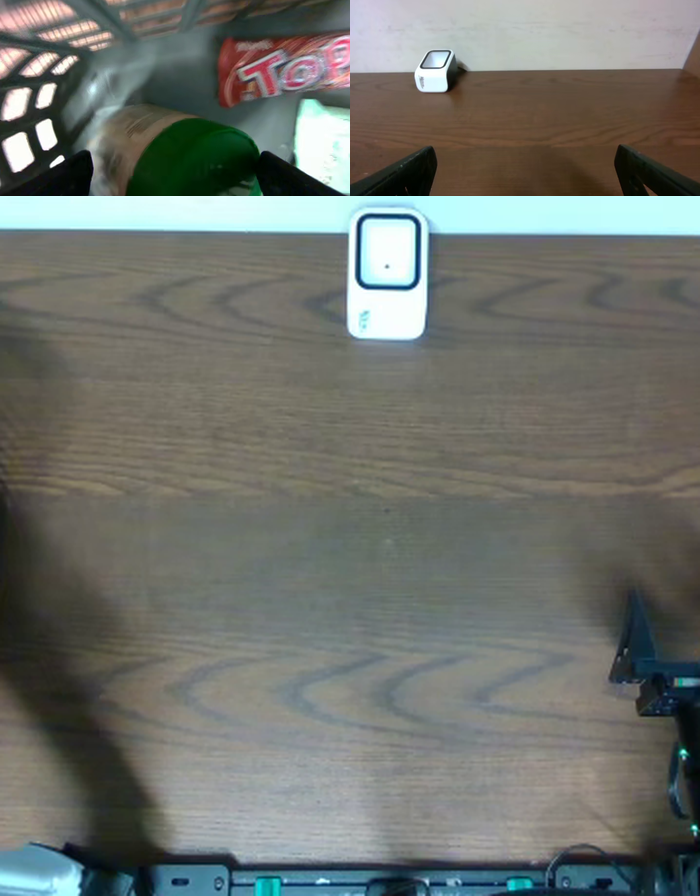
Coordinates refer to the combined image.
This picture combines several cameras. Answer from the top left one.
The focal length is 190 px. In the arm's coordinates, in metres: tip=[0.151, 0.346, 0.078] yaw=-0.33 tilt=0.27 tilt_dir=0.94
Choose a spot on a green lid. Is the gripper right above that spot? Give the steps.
Green lid: at (202, 160)
Where the gripper would land: (171, 161)
Error right in the picture ≈ 0.011 m
Error up in the picture ≈ 0.012 m
Picture right, in the arm's axes = (cos(yaw), sin(yaw)) = (cos(-0.33), sin(-0.33)) = (0.946, -0.324)
Picture up, in the arm's axes = (-sin(yaw), cos(yaw)) = (0.324, 0.946)
Move = error right · picture right + error up · picture up = 0.011 · (0.946, -0.324) + 0.012 · (0.324, 0.946) = (0.014, 0.008) m
Target = tip + move = (0.151, 0.346) + (0.014, 0.008) = (0.165, 0.354) m
Length of the move = √(0.014² + 0.008²) = 0.016 m
Lined up (within 0.02 m)? 0.016 < 0.02, so yes
